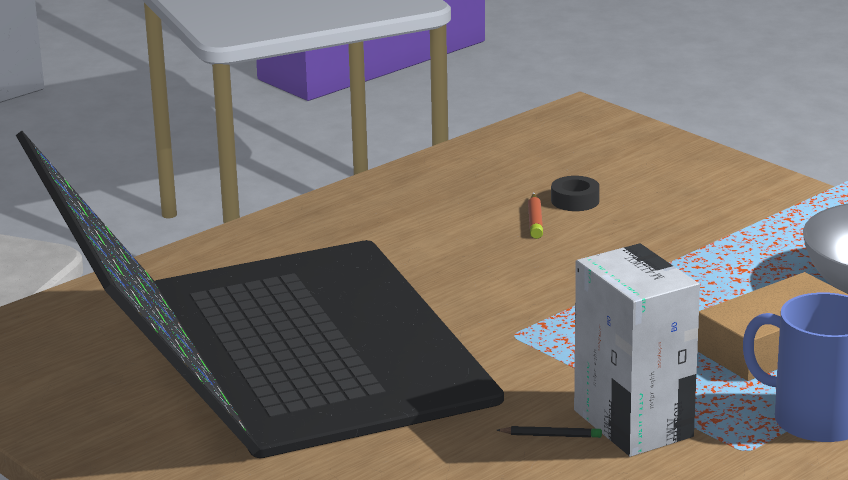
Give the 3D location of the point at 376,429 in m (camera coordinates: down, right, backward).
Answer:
(0.170, -0.043, -1.887)

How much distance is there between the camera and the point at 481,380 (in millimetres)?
1948

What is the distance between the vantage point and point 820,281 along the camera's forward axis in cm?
204.4

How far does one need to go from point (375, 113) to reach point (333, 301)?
7.260ft

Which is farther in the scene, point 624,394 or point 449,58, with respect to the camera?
point 449,58

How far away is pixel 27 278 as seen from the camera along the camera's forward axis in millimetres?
2623

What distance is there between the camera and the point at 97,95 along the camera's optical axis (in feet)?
14.466

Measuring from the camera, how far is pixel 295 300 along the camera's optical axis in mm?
2101

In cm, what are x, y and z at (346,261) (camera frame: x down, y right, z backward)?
(2.2, -8.0, -217.7)

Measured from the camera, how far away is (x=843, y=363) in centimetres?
182.6

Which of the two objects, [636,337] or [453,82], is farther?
[453,82]

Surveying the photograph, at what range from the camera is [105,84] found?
14.648 ft

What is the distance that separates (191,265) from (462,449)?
1.533ft

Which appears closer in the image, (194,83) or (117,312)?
(117,312)

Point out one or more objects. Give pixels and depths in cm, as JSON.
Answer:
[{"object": "box", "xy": [636, 348], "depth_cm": 179.9}]

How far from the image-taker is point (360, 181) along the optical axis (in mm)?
2386

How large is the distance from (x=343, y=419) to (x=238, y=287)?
287 mm

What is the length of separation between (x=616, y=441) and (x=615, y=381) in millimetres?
59
